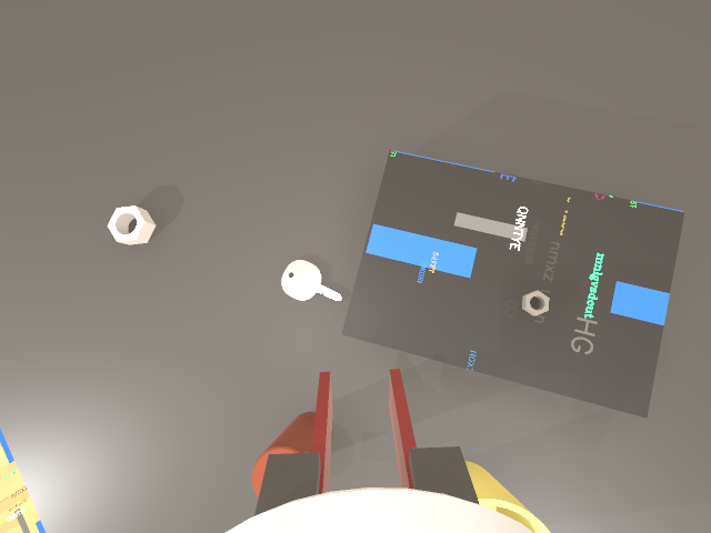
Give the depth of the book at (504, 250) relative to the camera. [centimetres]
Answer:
Around 24 centimetres.
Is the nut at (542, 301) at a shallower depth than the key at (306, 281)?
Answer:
Yes.
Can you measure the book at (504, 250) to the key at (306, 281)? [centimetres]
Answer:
Around 13 centimetres.
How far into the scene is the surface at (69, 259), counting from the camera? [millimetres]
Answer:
Around 301 millimetres.
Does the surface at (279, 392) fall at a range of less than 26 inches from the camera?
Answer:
Yes.
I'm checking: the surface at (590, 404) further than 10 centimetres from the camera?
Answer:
Yes.
